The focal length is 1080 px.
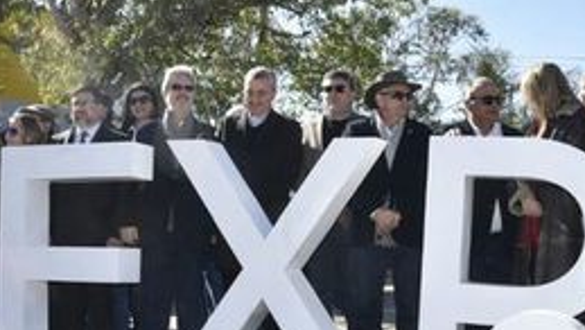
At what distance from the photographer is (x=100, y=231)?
21.7 feet

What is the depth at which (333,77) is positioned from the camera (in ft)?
21.3

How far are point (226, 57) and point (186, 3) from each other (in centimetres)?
224

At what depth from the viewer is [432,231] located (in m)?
5.01

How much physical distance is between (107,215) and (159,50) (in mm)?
12016

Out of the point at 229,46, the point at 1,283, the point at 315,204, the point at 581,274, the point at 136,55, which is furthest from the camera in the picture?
the point at 229,46

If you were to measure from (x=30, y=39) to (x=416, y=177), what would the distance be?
16.3 metres

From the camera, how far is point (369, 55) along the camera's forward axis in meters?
21.1

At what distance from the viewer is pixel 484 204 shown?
588cm

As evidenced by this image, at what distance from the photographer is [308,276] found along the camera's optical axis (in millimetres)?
6323

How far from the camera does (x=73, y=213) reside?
6.61 metres

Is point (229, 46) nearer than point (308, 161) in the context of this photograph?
No

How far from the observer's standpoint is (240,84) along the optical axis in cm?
2007

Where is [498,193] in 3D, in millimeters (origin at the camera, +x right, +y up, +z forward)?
(1142, -156, 5919)

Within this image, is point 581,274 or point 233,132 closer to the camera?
point 581,274

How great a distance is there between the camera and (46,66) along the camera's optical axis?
19062mm

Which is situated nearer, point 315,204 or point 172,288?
point 315,204

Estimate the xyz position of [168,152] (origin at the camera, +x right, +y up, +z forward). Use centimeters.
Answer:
(-72, 7, 640)

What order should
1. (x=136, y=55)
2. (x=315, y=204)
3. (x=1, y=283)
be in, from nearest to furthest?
(x=315, y=204)
(x=1, y=283)
(x=136, y=55)

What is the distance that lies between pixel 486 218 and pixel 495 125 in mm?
524

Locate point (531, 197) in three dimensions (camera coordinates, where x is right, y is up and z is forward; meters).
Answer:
(1.24, -0.17, 5.51)

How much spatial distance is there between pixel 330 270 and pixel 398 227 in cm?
75

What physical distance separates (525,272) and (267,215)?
1524mm
